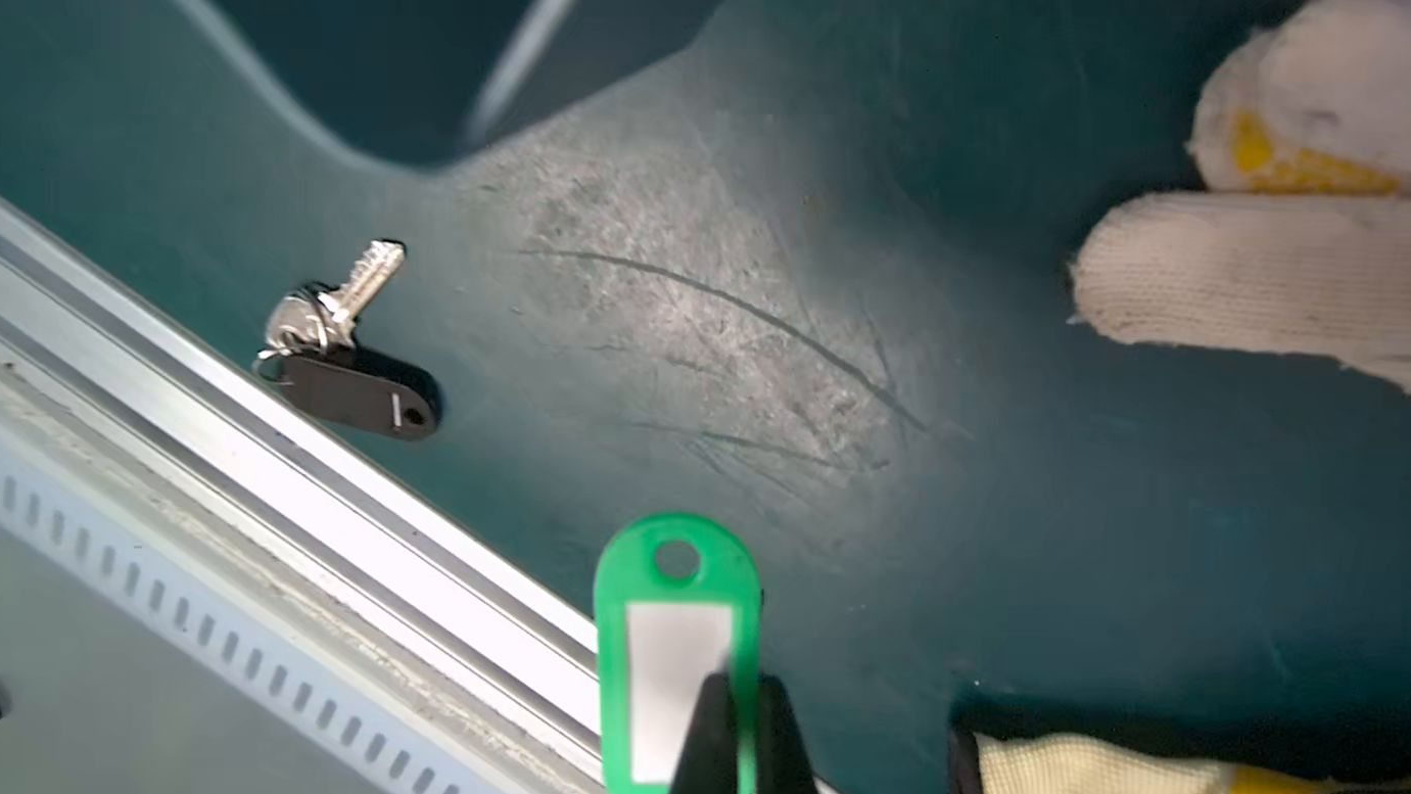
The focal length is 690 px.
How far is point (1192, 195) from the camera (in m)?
0.141
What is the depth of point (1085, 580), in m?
0.179
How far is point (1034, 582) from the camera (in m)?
0.182
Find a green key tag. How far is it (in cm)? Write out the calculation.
Position in the image: (676, 608)
Edge pixels: (599, 669), (757, 669)
Span in pixels = 757 − 599 = 158 px
True span ≈ 2.2 cm
Depth = focal length × true span ÷ span in pixels = 690 × 2.2 ÷ 158 = 9.6 cm
